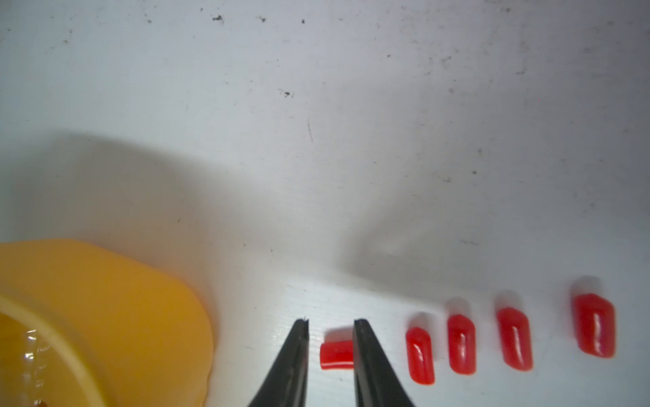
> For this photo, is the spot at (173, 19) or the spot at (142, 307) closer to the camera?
the spot at (142, 307)
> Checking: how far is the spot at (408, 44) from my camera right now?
11.1 cm
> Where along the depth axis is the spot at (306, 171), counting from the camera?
12.2 cm
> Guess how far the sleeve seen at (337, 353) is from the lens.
12.2 cm
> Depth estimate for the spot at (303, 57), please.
11.9 cm
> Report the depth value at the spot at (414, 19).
11.0 cm
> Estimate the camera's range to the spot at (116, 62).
13.7 cm
